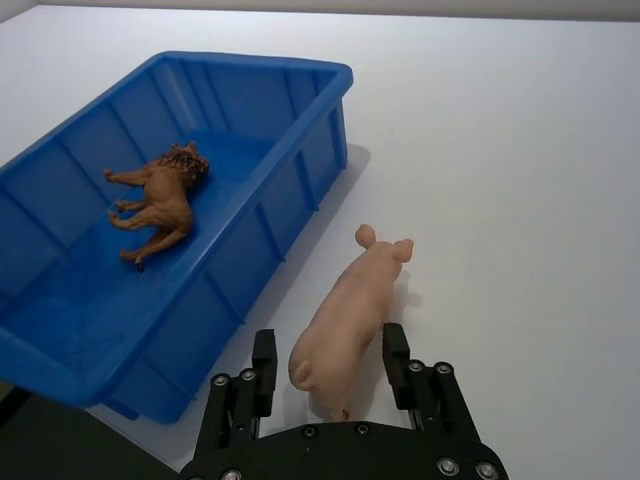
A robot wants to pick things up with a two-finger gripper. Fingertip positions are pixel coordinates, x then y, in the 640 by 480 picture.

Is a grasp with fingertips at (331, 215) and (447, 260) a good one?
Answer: No

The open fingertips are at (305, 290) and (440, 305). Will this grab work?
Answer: Yes

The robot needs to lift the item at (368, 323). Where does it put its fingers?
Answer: [[314, 306], [410, 335]]

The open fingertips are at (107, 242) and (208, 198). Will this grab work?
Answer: Yes

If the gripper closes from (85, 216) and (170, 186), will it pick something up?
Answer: No

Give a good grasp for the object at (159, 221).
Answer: [[113, 241], [210, 190]]

